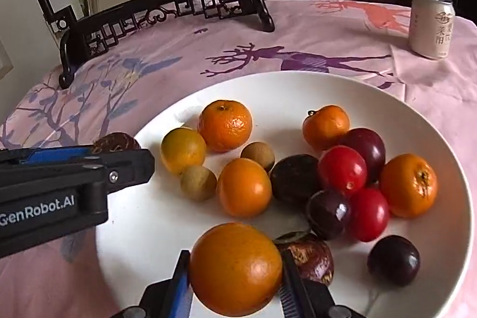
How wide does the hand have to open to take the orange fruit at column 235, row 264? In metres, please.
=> Just about 0.035 m.
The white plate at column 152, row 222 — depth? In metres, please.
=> Estimated at 0.206 m.
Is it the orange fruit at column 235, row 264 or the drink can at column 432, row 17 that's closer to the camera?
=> That's the orange fruit.
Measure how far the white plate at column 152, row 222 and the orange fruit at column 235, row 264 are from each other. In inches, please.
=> Roughly 4.8 in in a straight line.
